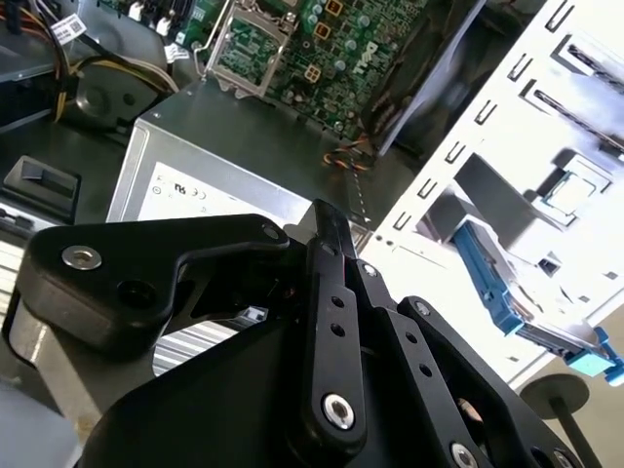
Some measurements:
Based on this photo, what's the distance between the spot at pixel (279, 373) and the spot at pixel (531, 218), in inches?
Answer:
about 9.0 inches
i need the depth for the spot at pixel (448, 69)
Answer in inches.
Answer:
about 7.2 inches
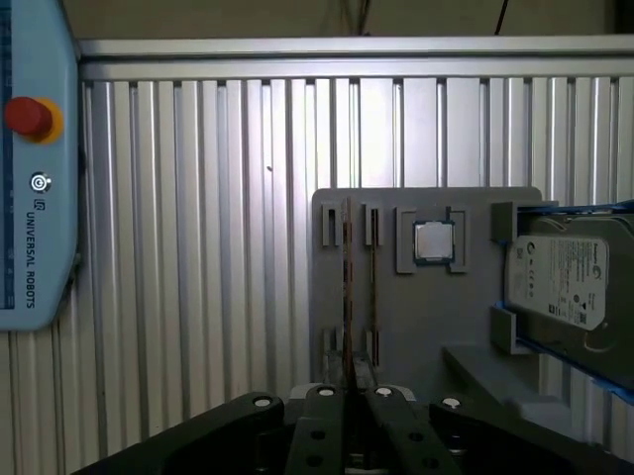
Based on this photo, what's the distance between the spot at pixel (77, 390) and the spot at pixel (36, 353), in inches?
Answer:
about 2.0 inches
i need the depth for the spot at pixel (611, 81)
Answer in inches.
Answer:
about 14.0 inches
